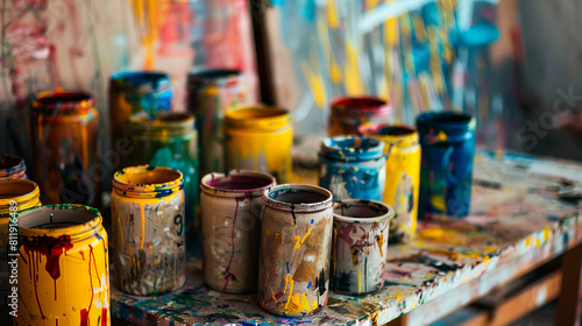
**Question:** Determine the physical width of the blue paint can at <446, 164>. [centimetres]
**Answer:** about 6.2 centimetres

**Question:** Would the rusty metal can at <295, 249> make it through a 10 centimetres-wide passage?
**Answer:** yes

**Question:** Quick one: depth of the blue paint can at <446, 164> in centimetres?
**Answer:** about 118.3 centimetres

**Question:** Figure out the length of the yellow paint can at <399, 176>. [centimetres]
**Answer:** about 13.3 centimetres

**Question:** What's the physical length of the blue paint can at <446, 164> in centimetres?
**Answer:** about 12.8 centimetres

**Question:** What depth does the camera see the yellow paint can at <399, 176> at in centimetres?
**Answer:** about 113.1 centimetres

